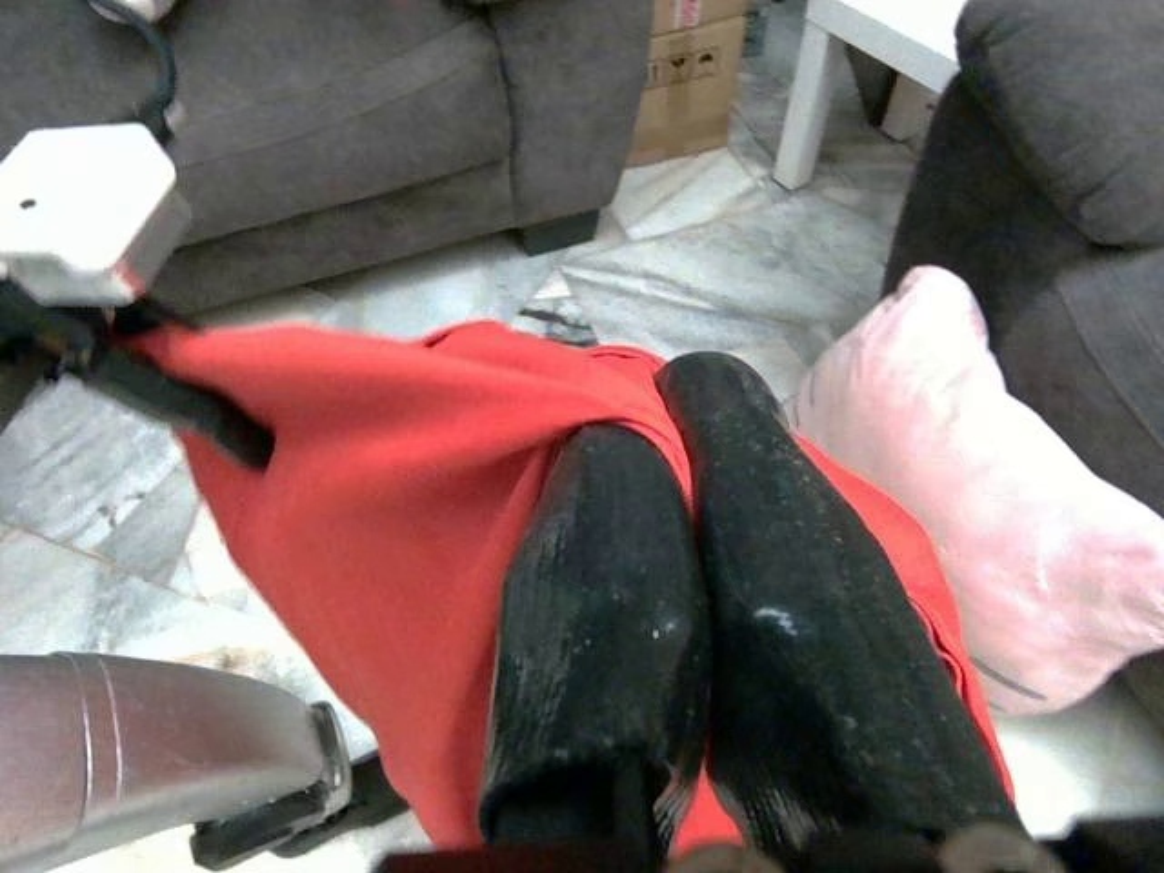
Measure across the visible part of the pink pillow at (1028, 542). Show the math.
Real span ≈ 39.0 cm
Opposite edges: (867, 316), (1116, 666)
Span in the image = √((1116 − 867)² + (666 − 316)²) = 430 px
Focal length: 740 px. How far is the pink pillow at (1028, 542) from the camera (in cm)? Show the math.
Depth = focal length × real span / span in the image = 740 × 39.0 / 430 = 67.1 cm
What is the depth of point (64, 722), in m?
0.318
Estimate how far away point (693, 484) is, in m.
0.070
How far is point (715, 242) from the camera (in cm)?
125.5
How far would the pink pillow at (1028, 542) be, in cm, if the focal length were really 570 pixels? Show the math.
Depth = focal length × real span / span in the image = 570 × 39.0 / 430 = 51.7 cm
